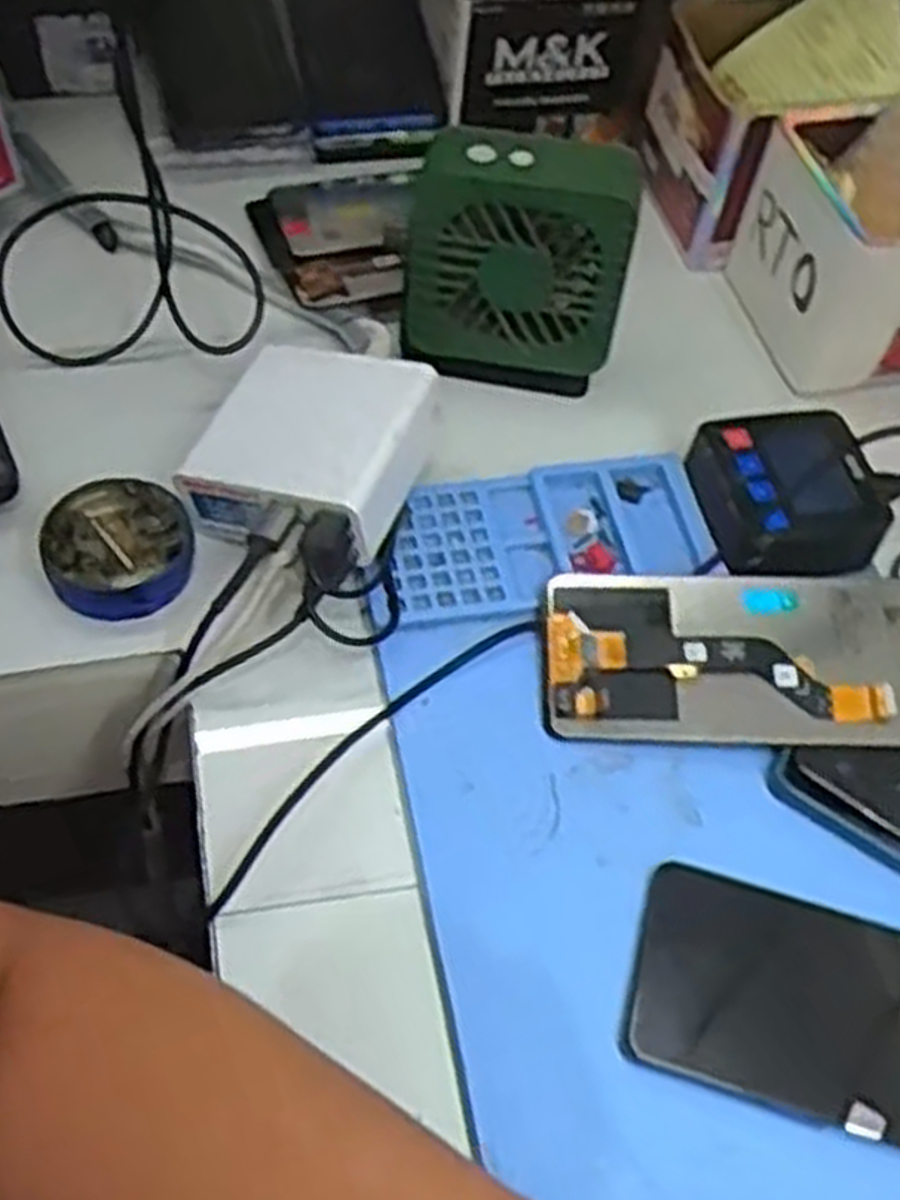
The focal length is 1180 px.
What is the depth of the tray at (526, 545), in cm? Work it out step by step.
Opposite edges: (389, 563), (702, 514)
Real size ~ 13.7 cm
Apparent size = sqrt((702 - 389)**2 + (563 - 514)**2) = 317 px
Distance = focal length * real size / apparent size = 1180 * 13.7 / 317 = 51.0 cm
